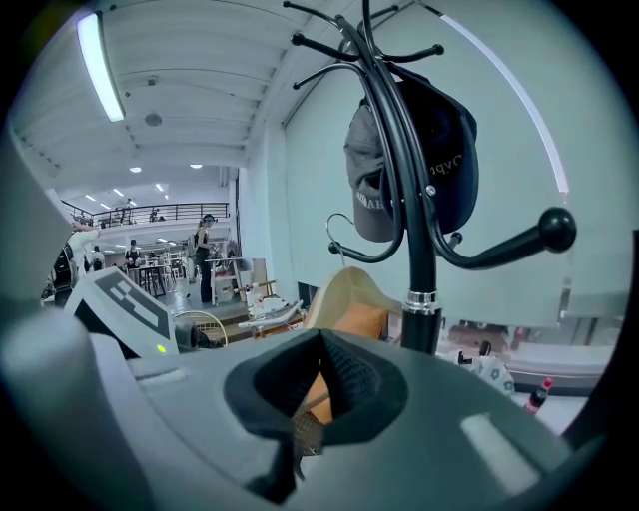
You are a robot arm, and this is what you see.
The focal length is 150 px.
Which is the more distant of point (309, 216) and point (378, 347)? Point (309, 216).
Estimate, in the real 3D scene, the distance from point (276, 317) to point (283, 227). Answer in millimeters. Roughly 933 millimetres.
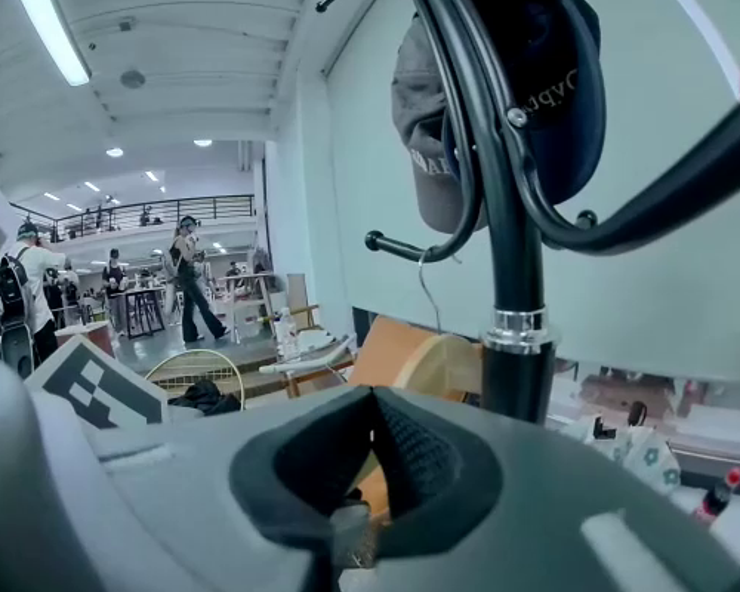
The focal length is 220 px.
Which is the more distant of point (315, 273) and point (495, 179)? Point (315, 273).
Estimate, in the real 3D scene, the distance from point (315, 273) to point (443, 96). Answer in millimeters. Roughly 1367 millimetres.
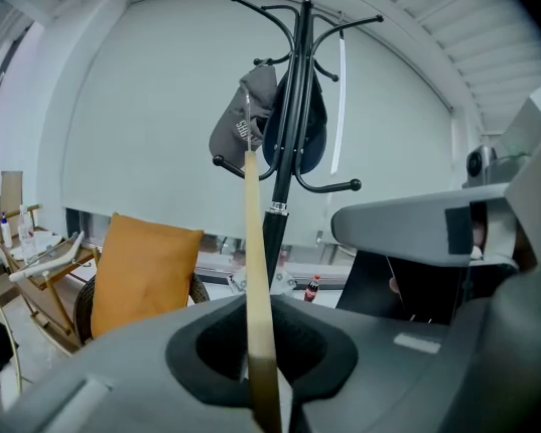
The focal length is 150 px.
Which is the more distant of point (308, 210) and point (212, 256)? Point (212, 256).
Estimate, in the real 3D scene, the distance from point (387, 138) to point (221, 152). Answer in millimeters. Roughly 1134 millimetres.
